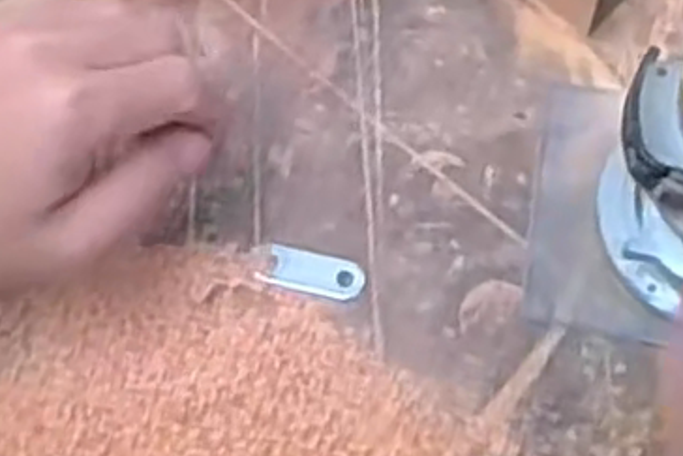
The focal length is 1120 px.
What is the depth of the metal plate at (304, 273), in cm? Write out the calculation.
Edges: (259, 261), (365, 284)
Actual size: about 4.2 cm
Size in the image = sqrt((365 - 259)^2 + (284 - 261)^2) = 108 px
Depth = focal length * actual size / size in the image = 1120 * 4.2 / 108 = 43.6 cm
